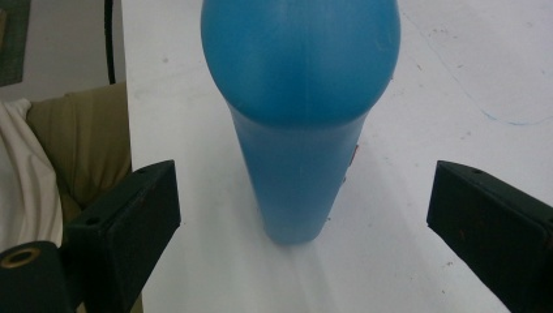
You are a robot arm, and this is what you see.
- Compare the depth of the bottle at pixel (300, 131) and point (312, 294). Which is farther? Reply in plain English.
- As for the bottle at pixel (300, 131) and point (312, 294), the farther away is point (312, 294).
- Work out how far point (102, 279) is from the bottle at pixel (300, 131). (Unit: mm) A rough figure will do. Reply in plain English.
- The distance separating point (102, 279) and the bottle at pixel (300, 131) is roughly 54 mm.
- I'd like the distance from the camera to point (30, 179). (Unit: mm) A rough figure will do. Reply in plain English.
- Relative to the camera, point (30, 179) sits at a depth of 320 mm.
- Can you tell how far point (328, 226) is from the camera (mm)? A rough figure will do. Reply in plain English.
- In this image, the depth of point (328, 226) is roughly 209 mm.
- Please report the distance between the lens and point (453, 209). (Unit: mm) A rough figure will do. Reply in plain English.
- The distance from the camera to point (453, 209) comes out to 86 mm.
- Order point (102, 279) and point (232, 168) by distance to the camera: which is closest? Reply in plain English.
- Of point (102, 279) and point (232, 168), the lower depth value goes to point (102, 279).
